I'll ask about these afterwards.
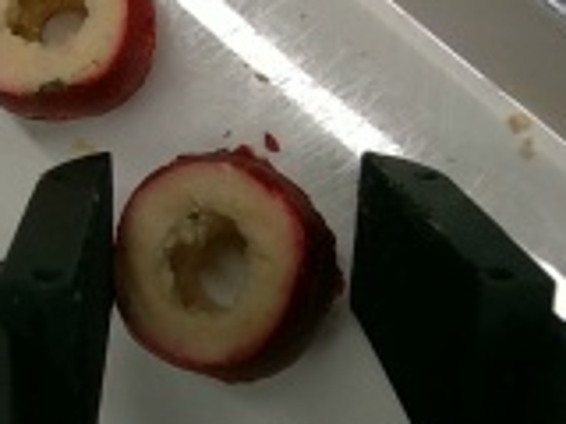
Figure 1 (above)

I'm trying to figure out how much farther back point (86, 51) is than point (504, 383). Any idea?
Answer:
Around 2.9 centimeters.
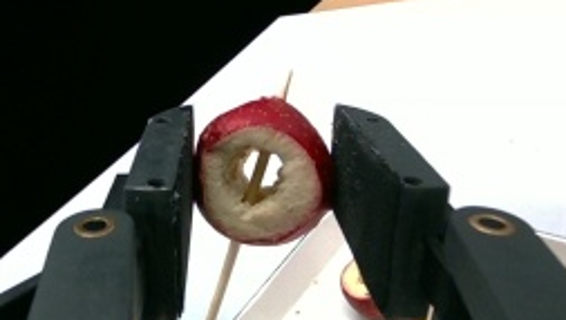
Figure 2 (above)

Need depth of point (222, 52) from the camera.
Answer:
Around 131.3 centimeters.
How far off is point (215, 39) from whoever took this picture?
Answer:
Around 129.2 centimeters.
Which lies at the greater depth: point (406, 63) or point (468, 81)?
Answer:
Point (406, 63).
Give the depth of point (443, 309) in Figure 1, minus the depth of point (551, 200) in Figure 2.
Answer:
-15.7 centimeters.
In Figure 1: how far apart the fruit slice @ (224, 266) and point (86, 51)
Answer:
Around 3.5 centimeters.
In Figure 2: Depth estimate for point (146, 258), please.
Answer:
Around 7.1 centimeters.
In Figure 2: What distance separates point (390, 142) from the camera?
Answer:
Around 8.5 centimeters.
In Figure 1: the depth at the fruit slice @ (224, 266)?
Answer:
Around 10.3 centimeters.
